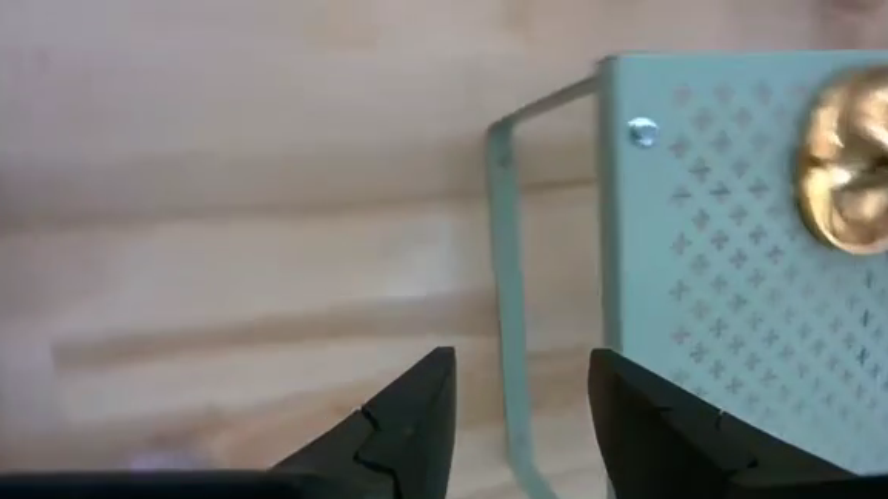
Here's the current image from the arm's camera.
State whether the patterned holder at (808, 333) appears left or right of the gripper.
Easy: right.
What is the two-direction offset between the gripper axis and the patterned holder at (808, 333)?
Move 0.124 m to the right and 0.034 m down.
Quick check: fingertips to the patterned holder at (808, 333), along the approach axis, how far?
That'd be 0.087 m.
